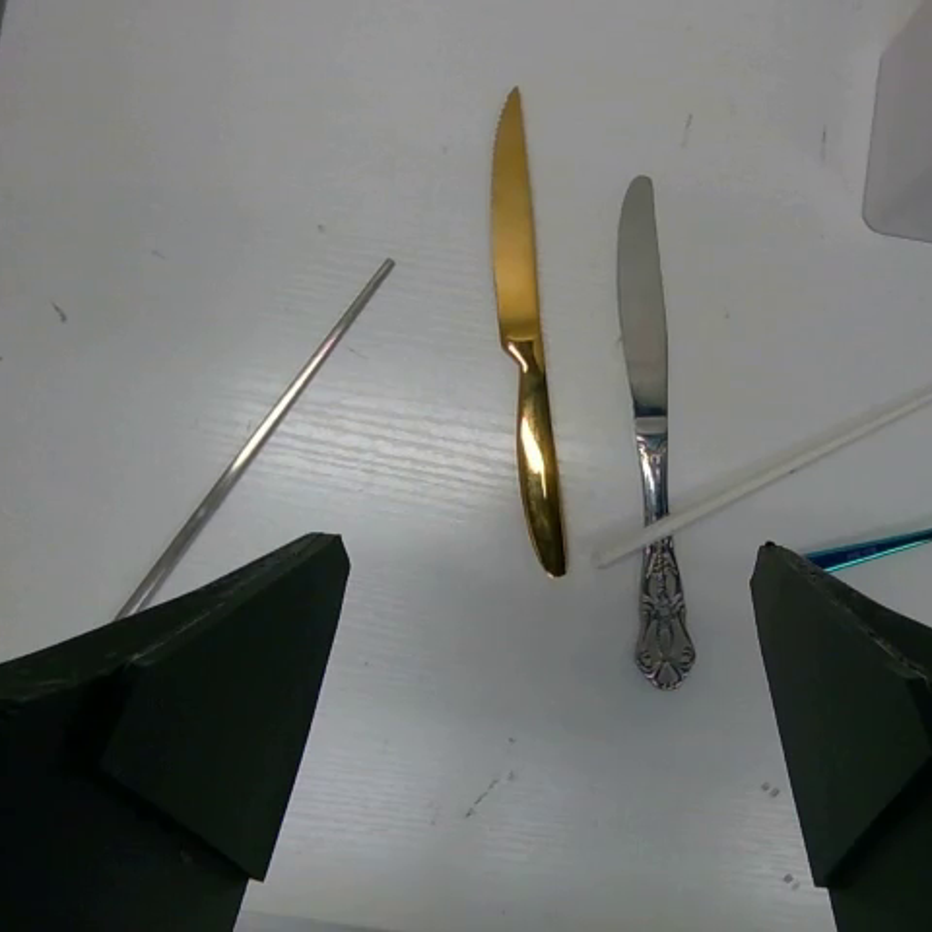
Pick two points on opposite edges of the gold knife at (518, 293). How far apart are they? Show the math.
True size: about 20.4 cm
Edges: (501, 115), (545, 571)
Size in the image = sqrt((545 - 501)^2 + (571 - 115)^2) = 458 px
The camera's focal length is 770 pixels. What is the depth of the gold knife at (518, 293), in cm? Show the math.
Distance = focal length * true size / size in the image = 770 * 20.4 / 458 = 34.3 cm
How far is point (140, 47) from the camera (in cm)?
33.2
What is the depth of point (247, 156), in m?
0.333
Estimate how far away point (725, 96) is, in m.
0.349
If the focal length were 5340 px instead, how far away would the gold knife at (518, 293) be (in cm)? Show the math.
Distance = focal length * true size / size in the image = 5340 * 20.4 / 458 = 237.9 cm
